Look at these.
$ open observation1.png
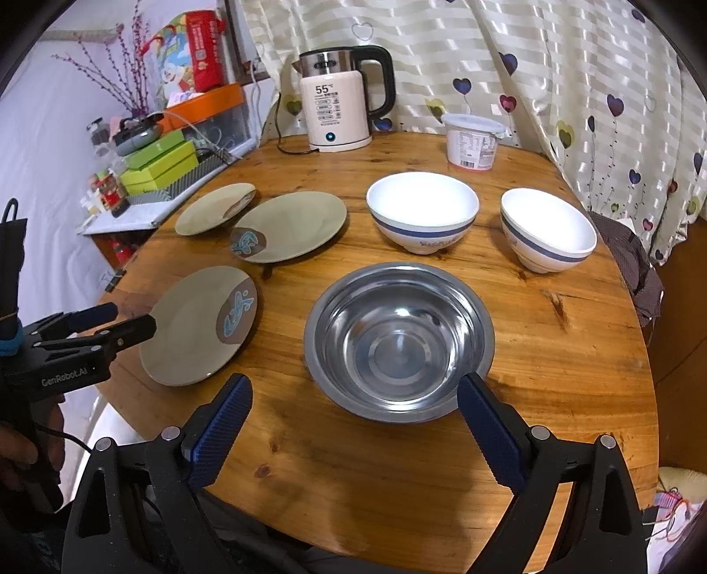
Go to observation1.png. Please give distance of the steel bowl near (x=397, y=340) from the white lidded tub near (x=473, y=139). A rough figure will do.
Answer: roughly 37 cm
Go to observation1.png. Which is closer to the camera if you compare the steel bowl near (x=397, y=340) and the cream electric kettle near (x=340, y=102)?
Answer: the steel bowl
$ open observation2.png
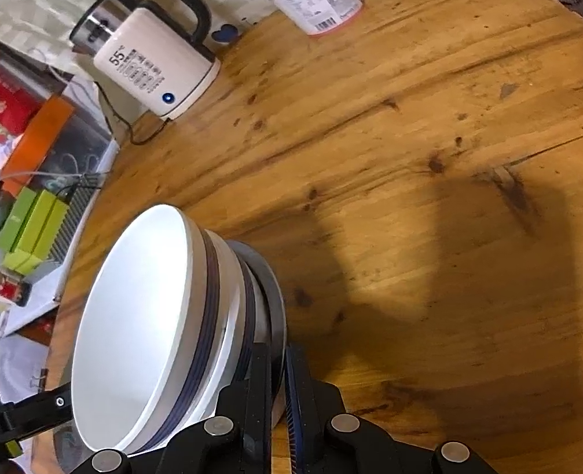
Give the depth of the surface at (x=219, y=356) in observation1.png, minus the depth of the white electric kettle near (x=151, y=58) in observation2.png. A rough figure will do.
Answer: -25 cm
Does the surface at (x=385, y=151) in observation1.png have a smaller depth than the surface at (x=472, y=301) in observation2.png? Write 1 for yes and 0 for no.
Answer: 0
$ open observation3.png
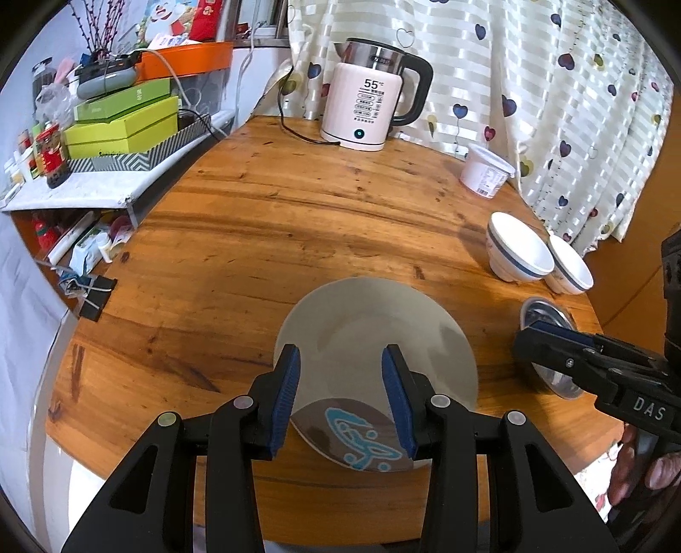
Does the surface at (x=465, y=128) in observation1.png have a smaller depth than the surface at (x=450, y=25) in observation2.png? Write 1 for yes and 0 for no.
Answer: 0
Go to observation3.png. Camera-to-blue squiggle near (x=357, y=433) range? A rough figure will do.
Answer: roughly 14 cm
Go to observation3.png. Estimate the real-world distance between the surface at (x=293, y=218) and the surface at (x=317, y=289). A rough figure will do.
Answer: roughly 14 cm
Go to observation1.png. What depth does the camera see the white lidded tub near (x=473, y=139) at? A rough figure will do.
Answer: roughly 36 cm
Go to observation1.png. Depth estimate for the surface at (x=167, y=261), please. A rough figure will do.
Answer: roughly 34 cm
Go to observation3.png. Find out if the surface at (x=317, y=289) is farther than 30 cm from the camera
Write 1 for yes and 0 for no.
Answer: 0
